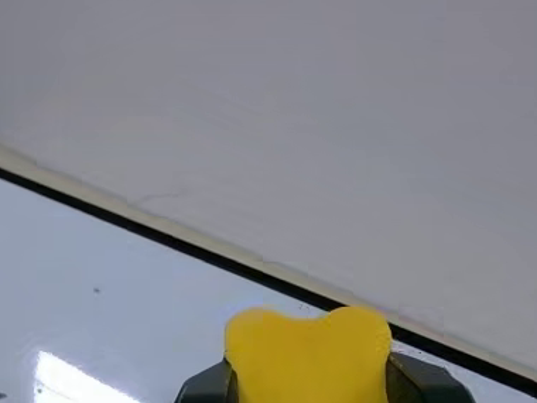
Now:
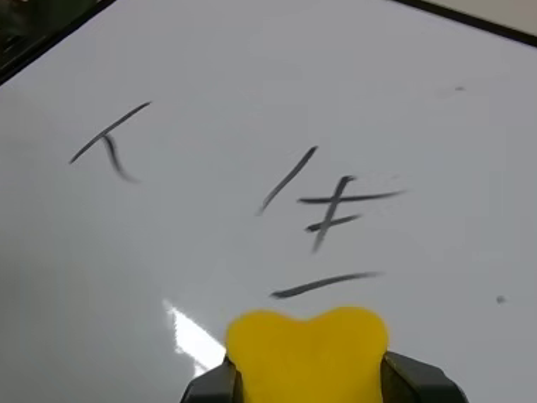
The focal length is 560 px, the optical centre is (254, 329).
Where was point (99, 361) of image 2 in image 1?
out of view
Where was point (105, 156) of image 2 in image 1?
out of view
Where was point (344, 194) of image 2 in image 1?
out of view
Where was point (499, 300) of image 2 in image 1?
out of view
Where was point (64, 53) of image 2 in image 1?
out of view
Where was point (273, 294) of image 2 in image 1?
out of view
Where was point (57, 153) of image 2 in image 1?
out of view
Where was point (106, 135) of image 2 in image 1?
out of view
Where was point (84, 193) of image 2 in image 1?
out of view
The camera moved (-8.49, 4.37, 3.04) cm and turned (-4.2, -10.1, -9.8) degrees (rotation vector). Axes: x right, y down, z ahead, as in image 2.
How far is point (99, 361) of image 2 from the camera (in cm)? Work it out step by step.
Same point in image 1: out of view, so can't triangulate
Depth ≈ 15.8 cm
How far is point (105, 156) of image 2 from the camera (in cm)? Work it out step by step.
Same point in image 1: out of view, so can't triangulate
Depth ≈ 19.6 cm
